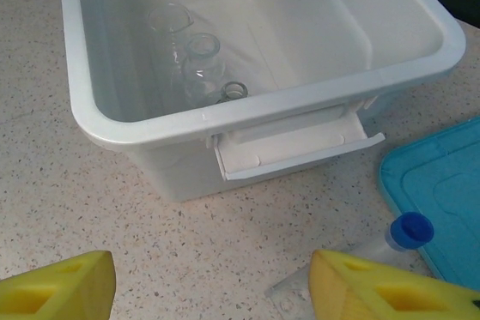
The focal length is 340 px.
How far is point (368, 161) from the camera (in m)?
0.349
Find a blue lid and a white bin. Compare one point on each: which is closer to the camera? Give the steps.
Blue lid: at (412, 231), depth: about 15.2 cm
White bin: at (343, 31), depth: about 29.3 cm
Comparison: 15.2 < 29.3
Answer: blue lid
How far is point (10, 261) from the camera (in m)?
0.305
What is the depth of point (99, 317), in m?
0.082
